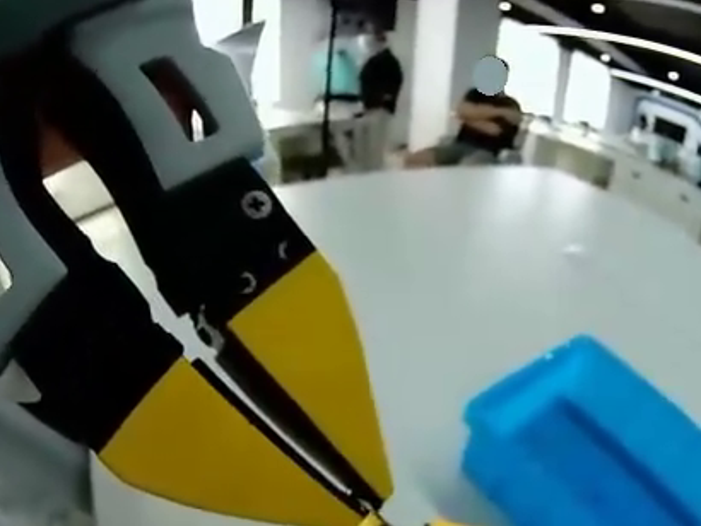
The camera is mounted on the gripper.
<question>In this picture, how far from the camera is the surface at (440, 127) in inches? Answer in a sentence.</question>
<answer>It's roughly 132.6 inches from the lens.</answer>
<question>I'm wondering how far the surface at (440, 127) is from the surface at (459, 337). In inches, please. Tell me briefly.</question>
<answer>Close to 136.9 inches.</answer>
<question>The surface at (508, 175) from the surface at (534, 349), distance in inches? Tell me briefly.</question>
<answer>Roughly 27.4 inches in a straight line.</answer>
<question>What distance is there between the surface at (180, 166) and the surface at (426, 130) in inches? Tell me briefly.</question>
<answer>Approximately 149.6 inches.</answer>
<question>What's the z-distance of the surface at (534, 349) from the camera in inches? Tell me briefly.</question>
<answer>Somewhere near 10.9 inches.</answer>
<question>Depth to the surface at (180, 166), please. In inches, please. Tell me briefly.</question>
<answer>About 2.4 inches from the camera.</answer>
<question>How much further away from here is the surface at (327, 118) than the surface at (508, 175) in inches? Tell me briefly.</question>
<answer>Roughly 32.0 inches.</answer>
